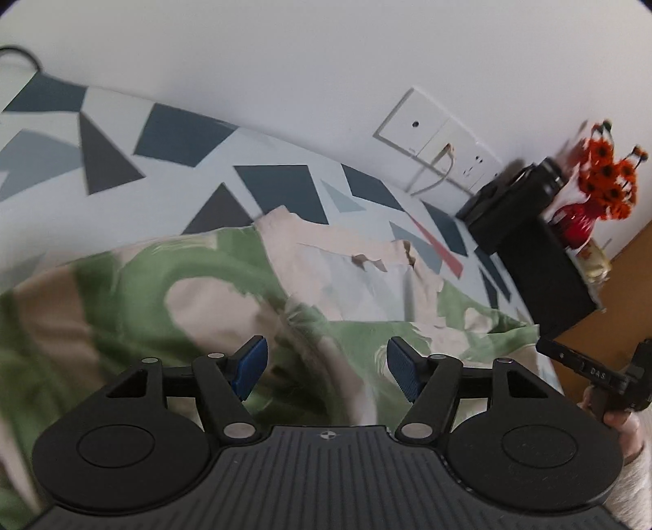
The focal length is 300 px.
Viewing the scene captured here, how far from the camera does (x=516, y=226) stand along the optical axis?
1.739 ft

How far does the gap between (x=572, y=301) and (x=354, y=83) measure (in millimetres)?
582

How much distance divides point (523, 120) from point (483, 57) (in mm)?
175

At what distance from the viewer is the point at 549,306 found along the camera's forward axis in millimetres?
519

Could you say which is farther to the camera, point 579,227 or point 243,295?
point 579,227

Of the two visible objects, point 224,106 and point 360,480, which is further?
point 224,106

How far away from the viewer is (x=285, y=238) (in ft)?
0.792

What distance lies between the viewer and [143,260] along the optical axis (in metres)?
0.157

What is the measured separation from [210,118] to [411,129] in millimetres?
284

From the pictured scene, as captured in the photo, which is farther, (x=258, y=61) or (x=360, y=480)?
(x=258, y=61)

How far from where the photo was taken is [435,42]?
0.973 ft

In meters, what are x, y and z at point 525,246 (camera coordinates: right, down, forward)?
(0.445, -0.055, 0.576)

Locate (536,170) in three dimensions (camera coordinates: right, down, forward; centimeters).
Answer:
(40.8, -19.6, 46.5)

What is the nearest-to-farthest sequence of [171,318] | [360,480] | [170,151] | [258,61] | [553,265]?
1. [360,480]
2. [171,318]
3. [170,151]
4. [258,61]
5. [553,265]

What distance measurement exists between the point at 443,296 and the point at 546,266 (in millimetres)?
386

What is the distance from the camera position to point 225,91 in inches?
11.83

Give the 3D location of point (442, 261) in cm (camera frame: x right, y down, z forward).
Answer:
(16.5, -1.4, 41.4)

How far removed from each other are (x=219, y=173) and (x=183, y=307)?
15.0 centimetres

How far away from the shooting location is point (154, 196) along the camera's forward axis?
0.203 meters

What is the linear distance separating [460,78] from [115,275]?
472 mm

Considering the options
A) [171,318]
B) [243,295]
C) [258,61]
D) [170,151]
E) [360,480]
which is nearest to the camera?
[360,480]

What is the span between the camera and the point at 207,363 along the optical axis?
95 mm

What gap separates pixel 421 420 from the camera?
0.210 ft
